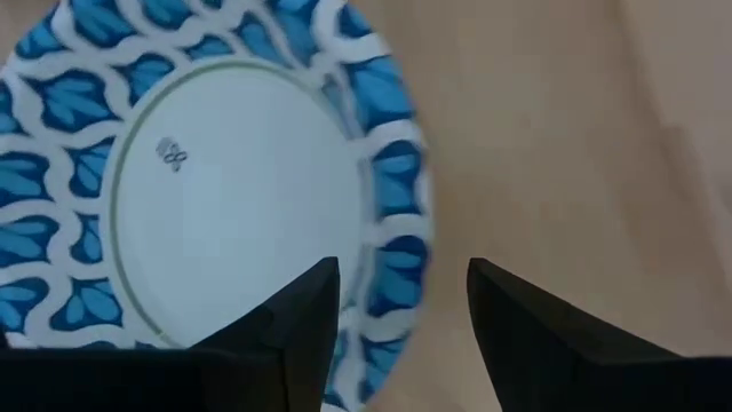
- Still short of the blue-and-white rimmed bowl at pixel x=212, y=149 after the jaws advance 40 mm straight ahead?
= Yes.
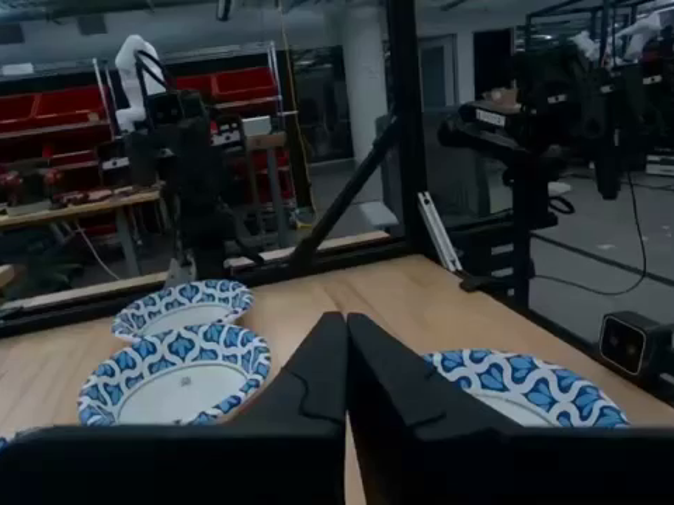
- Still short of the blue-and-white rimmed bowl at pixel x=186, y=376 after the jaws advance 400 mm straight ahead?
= No.
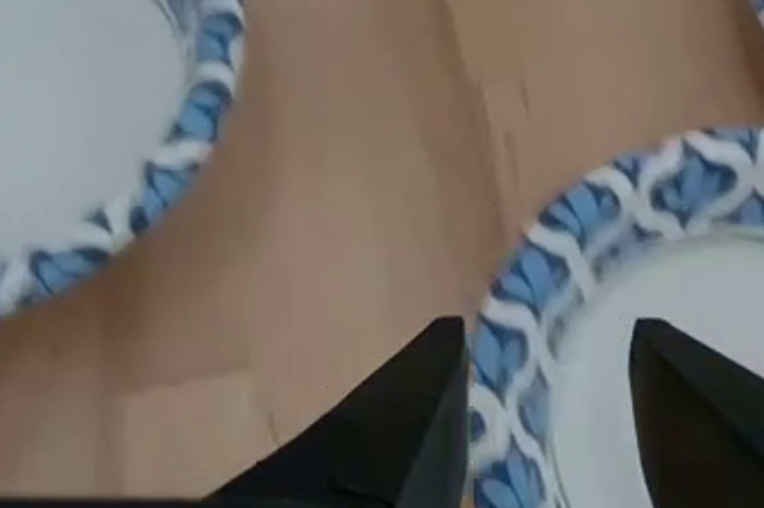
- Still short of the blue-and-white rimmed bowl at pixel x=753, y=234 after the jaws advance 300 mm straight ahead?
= No.
